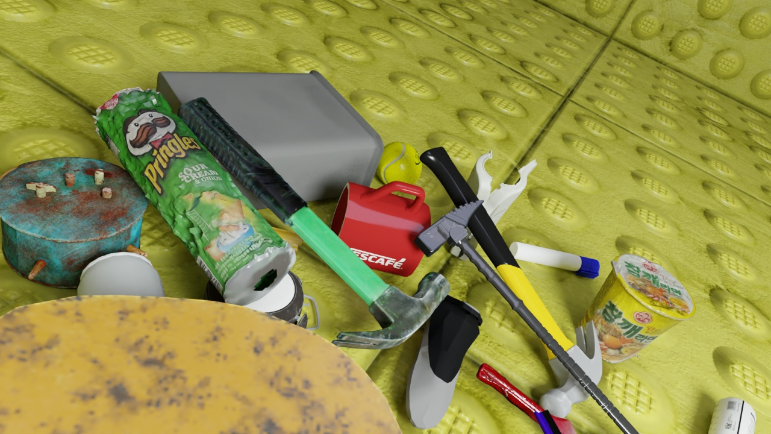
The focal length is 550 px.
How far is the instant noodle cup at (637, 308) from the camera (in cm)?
65.3
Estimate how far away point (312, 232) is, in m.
0.53
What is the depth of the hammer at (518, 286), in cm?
62.8
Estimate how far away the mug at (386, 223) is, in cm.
62.1
